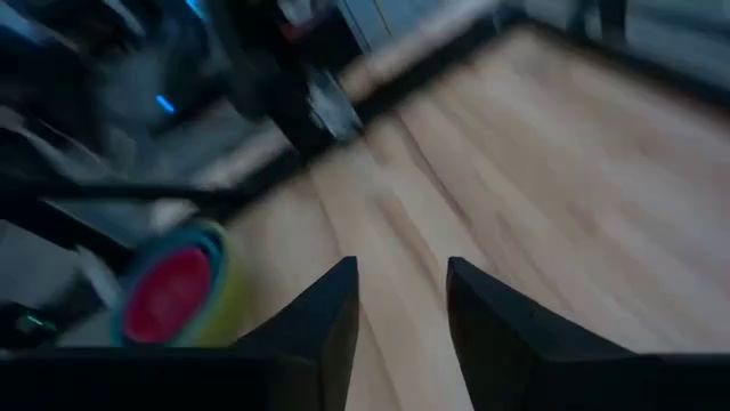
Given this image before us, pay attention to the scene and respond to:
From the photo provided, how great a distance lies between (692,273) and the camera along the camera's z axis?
27.4 centimetres

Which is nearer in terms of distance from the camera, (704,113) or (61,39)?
(61,39)

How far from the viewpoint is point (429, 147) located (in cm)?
49.0

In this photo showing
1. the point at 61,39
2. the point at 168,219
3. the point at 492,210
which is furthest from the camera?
the point at 168,219

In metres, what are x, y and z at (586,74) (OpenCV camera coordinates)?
(0.262, -0.158, 0.437)

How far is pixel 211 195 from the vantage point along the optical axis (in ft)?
1.903

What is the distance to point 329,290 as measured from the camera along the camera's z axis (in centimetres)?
8.0

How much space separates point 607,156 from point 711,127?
0.274ft

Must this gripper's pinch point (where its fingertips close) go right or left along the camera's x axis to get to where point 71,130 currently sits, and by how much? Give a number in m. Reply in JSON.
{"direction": "left", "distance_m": 0.238}

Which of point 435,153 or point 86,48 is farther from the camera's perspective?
point 435,153

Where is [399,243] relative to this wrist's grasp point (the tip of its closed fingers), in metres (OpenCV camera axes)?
(0.027, 0.023, 0.310)

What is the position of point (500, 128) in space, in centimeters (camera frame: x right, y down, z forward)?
(16.3, -9.6, 45.1)

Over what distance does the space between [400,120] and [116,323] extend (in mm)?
452

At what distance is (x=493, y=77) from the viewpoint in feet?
1.686

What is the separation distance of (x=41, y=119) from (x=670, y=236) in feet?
1.622

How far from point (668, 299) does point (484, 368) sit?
28.0 cm

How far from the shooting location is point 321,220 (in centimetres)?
50.3

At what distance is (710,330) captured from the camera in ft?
0.823

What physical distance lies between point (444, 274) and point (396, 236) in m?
0.078

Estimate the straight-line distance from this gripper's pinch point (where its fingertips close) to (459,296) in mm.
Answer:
22

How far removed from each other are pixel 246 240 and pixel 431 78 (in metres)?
0.374

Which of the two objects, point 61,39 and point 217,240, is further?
point 217,240

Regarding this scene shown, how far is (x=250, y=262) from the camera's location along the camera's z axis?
52.2 cm

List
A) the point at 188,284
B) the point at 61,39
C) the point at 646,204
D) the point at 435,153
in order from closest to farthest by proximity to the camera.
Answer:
the point at 61,39
the point at 646,204
the point at 188,284
the point at 435,153

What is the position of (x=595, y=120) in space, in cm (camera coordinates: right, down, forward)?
(24.6, -9.3, 39.3)

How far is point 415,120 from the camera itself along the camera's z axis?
536mm

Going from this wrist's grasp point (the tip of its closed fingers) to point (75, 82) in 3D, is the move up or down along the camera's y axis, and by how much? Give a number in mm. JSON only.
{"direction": "up", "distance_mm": 116}
